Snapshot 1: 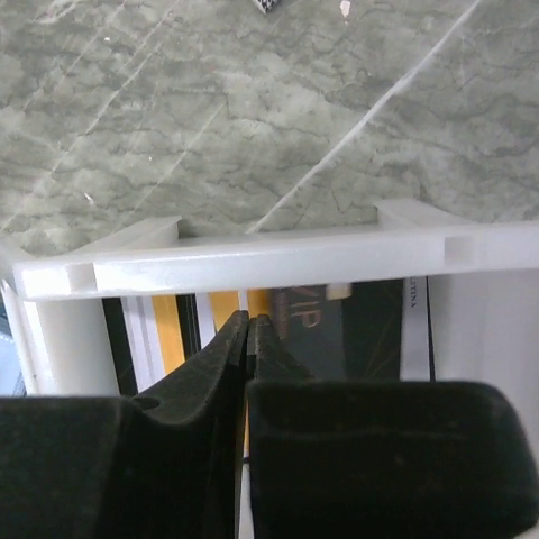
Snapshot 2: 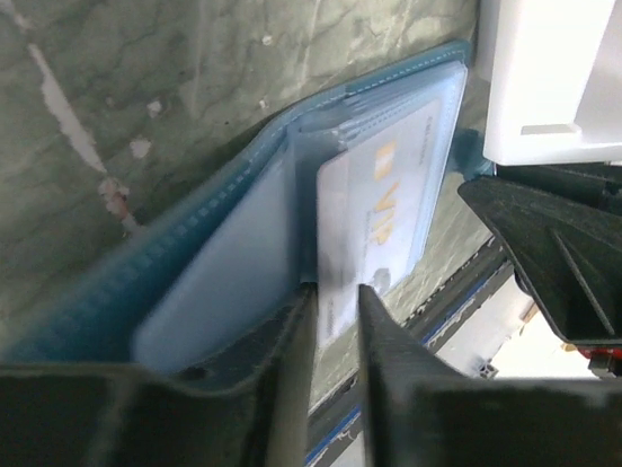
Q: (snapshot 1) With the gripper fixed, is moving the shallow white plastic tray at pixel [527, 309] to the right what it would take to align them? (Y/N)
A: N
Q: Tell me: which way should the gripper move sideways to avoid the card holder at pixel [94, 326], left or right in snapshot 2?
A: right
